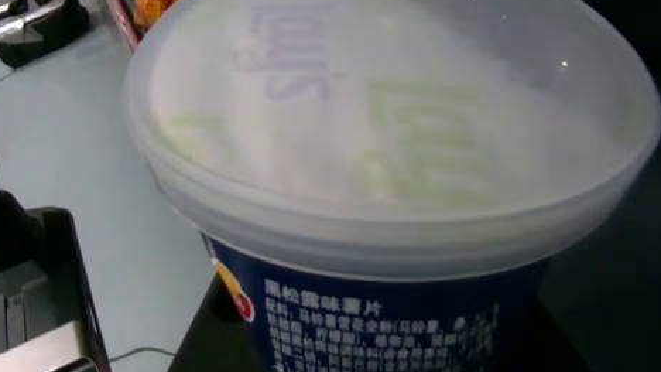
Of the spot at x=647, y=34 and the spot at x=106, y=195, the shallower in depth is the spot at x=647, y=34.
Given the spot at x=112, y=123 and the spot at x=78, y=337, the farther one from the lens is the spot at x=112, y=123.
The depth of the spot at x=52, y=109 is 7.5 ft.
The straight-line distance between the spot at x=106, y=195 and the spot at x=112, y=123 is 1.6 ft.
